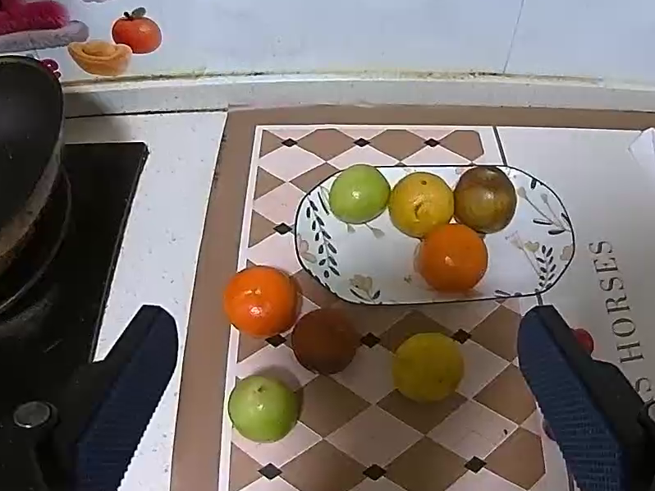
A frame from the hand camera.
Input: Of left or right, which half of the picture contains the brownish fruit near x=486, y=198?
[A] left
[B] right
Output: [B] right
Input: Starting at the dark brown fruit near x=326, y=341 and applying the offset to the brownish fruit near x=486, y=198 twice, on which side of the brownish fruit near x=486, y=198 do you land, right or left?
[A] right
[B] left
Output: [A] right
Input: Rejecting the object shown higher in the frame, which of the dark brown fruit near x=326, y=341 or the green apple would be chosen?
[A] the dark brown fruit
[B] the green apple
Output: [A] the dark brown fruit
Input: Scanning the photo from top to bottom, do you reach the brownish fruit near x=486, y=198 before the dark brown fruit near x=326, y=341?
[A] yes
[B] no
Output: [A] yes
